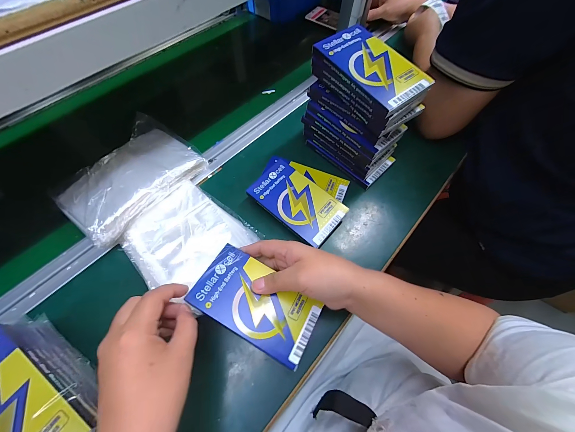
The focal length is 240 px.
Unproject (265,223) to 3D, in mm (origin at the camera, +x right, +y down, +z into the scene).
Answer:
(-33, 12, 367)

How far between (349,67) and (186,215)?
28.9 cm

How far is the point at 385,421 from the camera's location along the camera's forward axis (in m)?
0.231

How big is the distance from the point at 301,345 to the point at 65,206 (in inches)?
13.78

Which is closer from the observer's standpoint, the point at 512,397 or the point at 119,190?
the point at 512,397

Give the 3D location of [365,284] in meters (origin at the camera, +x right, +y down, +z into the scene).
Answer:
(0.078, 0.068, 0.244)

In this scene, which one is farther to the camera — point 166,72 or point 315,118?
point 166,72

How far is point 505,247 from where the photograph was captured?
0.466m

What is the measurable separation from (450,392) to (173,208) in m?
0.389

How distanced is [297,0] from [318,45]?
1.363ft

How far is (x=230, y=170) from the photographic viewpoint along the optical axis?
0.409 m

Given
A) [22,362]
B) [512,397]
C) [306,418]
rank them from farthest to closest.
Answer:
1. [306,418]
2. [22,362]
3. [512,397]

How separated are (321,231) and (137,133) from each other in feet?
1.108

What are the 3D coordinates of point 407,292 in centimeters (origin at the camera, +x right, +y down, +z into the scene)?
(12.9, 8.2, 26.1)

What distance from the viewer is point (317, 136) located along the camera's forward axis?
405mm

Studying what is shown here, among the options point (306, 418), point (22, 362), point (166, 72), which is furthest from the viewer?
point (166, 72)

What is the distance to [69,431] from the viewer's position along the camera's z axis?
0.193m

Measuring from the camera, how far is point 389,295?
0.247 m

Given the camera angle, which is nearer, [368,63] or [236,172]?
[368,63]

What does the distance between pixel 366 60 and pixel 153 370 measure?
0.382 m

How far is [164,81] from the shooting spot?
564mm

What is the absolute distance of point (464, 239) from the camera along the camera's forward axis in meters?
0.535

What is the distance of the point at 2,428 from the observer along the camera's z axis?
19.1cm
